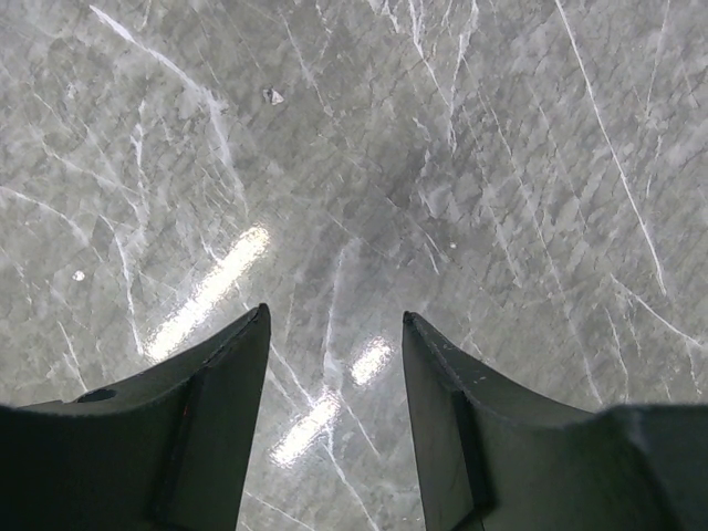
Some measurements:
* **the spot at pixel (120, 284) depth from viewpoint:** 29 centimetres
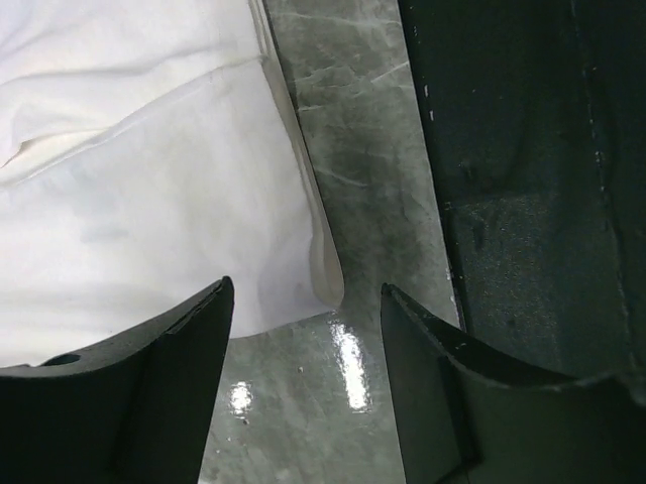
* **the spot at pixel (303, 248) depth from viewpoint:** 19 centimetres
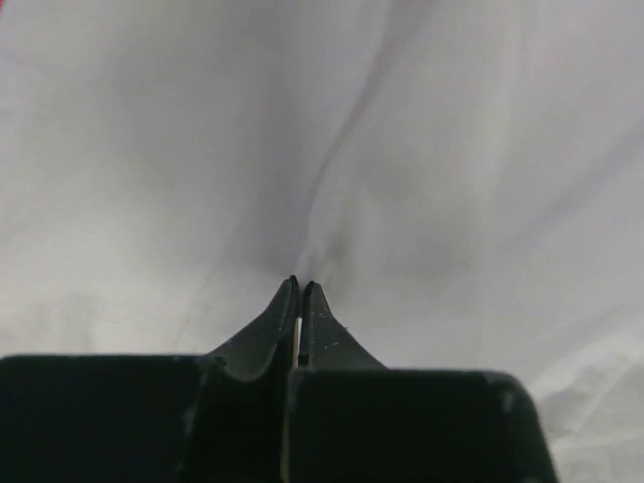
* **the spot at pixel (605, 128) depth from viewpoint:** 15 centimetres
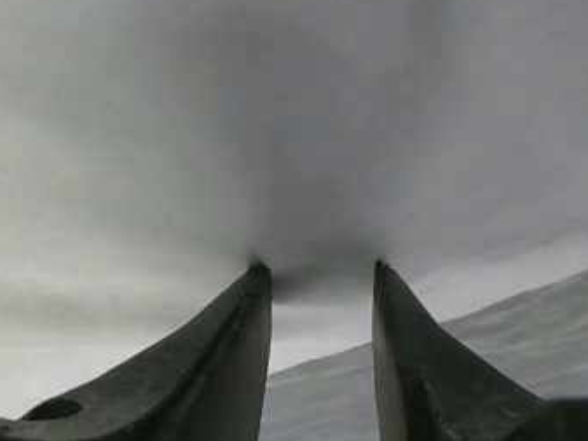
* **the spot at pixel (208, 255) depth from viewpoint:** 14 centimetres
